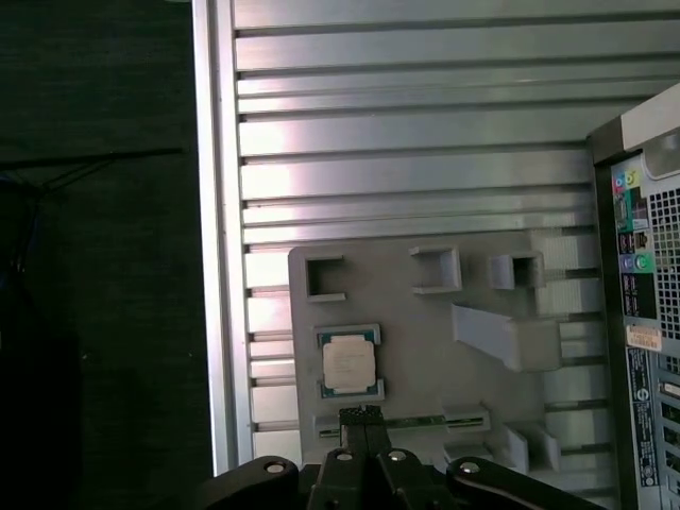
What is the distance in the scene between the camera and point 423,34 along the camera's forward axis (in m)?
0.39

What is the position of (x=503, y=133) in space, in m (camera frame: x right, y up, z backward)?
(0.152, 0.116, -0.387)

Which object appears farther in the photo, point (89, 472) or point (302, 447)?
point (89, 472)

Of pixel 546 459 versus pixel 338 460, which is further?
pixel 546 459

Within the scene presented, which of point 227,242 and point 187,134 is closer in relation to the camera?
point 227,242

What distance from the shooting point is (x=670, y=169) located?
12.04 inches

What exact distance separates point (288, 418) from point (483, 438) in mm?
173

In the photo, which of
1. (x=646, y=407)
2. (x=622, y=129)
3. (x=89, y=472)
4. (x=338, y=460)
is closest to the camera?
(x=338, y=460)

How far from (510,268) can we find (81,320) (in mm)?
1240

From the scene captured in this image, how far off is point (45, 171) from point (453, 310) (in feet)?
3.95

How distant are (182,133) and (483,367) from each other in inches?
44.84

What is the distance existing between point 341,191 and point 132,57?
3.897 ft

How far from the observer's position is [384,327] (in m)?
0.37

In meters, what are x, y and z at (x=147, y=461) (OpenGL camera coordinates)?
(-0.541, -0.574, -1.185)

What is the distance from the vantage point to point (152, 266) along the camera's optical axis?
1.21 meters

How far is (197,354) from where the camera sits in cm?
119.8

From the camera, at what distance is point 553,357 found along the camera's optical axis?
0.765 feet

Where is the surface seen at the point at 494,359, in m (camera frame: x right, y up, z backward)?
(0.139, -0.089, -0.373)

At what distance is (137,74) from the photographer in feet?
4.07

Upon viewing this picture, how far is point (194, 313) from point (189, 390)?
8.55 inches

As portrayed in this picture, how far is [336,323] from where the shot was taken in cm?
37.1

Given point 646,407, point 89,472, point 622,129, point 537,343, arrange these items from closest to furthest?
point 537,343 < point 622,129 < point 646,407 < point 89,472

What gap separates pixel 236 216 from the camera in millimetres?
380
